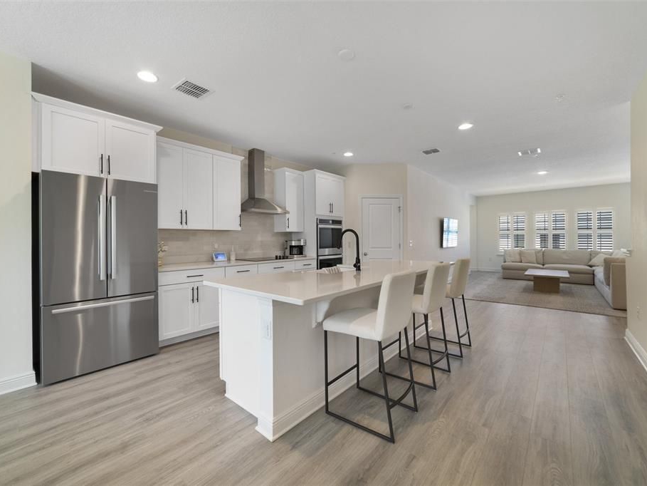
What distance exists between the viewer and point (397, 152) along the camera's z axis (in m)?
5.12

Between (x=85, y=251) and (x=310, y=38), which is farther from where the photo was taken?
(x=85, y=251)

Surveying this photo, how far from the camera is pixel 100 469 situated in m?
1.54

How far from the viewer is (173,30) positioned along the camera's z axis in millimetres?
2064

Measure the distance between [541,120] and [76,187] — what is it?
16.9ft

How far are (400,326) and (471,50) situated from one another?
221cm

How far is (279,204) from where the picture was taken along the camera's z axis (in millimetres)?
5110

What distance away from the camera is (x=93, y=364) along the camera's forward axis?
2639 mm

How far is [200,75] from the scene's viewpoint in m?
2.63

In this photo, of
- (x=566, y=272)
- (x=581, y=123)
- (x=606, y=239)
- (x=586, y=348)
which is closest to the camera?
(x=586, y=348)

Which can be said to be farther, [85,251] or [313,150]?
[313,150]

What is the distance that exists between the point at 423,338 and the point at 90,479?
3094 mm

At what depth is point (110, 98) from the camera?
303 cm

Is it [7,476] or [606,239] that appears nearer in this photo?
[7,476]

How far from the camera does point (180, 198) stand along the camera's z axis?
3.69 metres

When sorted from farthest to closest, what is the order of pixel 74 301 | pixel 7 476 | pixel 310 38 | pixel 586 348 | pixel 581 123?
pixel 581 123 → pixel 586 348 → pixel 74 301 → pixel 310 38 → pixel 7 476

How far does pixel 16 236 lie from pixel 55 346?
949mm

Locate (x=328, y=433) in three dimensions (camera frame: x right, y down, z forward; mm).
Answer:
(31, 1167, 1804)

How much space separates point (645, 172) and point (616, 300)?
3.16m

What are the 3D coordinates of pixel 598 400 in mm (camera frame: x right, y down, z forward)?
(1991, 1143, 2130)

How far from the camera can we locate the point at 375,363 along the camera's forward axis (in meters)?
2.69

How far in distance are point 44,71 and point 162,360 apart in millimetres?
2803

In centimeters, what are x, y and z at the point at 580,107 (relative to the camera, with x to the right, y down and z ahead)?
(295, -156, 338)
